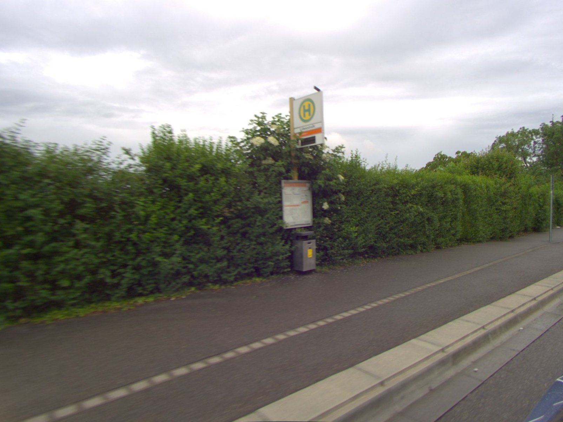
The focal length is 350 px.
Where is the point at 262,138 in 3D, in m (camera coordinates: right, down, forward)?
(-0.37, -1.38, 6.89)

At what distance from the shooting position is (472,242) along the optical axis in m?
12.3

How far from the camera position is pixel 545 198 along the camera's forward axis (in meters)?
20.5

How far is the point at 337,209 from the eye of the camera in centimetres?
750

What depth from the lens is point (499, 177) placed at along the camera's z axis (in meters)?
14.4

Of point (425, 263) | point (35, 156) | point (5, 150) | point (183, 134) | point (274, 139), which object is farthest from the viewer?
point (425, 263)

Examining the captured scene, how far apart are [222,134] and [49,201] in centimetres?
266

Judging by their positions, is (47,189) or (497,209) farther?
(497,209)

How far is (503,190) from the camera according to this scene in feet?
47.1

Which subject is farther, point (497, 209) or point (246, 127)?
point (497, 209)

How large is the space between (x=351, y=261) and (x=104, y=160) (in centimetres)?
531

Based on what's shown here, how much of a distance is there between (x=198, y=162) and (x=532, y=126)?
6907 centimetres

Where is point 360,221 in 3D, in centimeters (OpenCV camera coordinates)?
(184, 23, 805)

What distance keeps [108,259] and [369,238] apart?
5640 millimetres

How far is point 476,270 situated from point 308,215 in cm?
376

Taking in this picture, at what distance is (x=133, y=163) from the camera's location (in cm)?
553

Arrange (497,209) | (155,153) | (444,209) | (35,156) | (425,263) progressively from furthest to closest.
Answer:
(497,209) > (444,209) > (425,263) > (155,153) > (35,156)

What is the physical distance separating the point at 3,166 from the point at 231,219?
3069 mm

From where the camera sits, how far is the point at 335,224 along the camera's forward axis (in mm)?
7530

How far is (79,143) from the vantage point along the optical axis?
455cm

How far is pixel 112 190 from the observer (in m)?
4.77

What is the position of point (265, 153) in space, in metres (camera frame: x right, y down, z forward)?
(-0.30, -1.06, 6.73)

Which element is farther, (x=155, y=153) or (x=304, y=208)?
(x=304, y=208)
